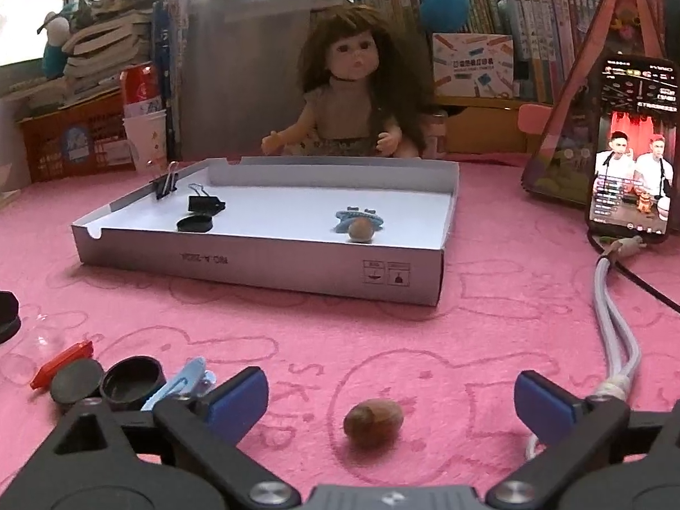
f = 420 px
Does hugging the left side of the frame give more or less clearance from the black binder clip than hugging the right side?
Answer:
less
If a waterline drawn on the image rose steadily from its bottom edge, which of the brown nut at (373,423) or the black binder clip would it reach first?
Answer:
the brown nut
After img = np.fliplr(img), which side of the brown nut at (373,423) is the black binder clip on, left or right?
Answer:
right
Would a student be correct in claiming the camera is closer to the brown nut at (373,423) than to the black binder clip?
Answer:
yes
